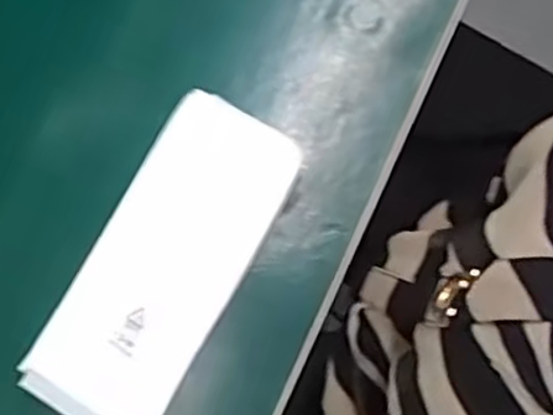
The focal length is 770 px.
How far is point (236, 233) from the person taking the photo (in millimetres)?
430

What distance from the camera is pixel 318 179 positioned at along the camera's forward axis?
1.432ft

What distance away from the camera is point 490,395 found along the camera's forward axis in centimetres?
27.8

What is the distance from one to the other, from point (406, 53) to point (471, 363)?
21.8 cm

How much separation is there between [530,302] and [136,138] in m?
0.25

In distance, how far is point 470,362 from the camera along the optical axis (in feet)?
0.96

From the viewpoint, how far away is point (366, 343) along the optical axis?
46.0 cm

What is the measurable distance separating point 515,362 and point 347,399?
0.18 metres

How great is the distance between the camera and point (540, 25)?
0.69 m

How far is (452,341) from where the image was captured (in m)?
0.31

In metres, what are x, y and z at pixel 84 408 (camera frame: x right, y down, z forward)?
(-0.099, 0.101, 0.393)

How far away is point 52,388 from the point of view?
39.2 cm

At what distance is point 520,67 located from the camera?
1.930ft

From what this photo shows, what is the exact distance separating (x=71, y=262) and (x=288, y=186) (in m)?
0.14

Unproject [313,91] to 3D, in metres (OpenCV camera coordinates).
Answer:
(0.020, -0.067, 0.446)

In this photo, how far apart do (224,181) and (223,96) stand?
51mm

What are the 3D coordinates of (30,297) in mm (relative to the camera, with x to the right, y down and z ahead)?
(-145, 53, 443)

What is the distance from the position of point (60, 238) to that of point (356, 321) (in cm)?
18.1
